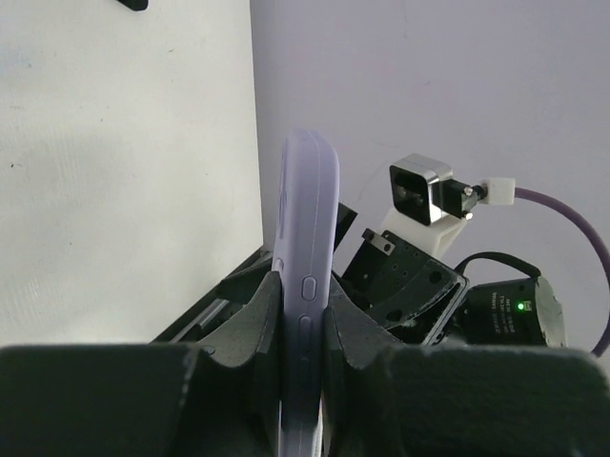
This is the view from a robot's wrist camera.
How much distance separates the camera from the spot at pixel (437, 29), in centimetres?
68.0
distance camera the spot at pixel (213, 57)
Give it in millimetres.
580
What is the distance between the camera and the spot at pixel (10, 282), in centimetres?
27.8
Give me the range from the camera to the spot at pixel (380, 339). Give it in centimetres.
8.1
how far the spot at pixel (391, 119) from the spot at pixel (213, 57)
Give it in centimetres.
35.5
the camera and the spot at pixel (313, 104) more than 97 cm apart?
Nope.
